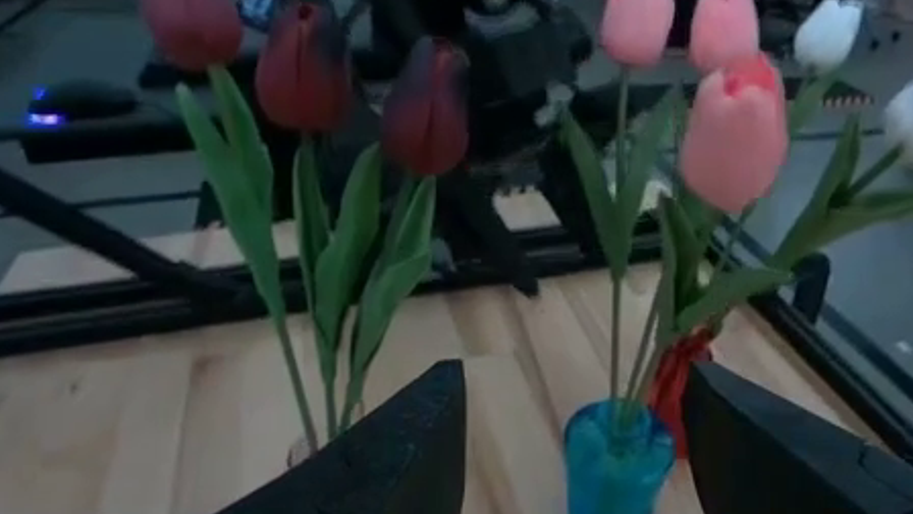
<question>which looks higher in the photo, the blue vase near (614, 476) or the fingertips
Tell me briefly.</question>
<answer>The fingertips are higher in the photo.</answer>
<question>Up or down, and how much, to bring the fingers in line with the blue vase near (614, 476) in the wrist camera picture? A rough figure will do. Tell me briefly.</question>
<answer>Just 0.19 m down.</answer>
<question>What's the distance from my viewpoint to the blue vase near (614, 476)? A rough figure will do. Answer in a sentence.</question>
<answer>I'd say 0.39 m.</answer>
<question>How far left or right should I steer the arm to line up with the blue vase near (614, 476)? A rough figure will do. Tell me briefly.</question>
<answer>0.05 m right, more or less.</answer>
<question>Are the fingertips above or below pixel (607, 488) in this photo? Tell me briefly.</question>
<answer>The fingertips appear above pixel (607, 488) in the photo.</answer>
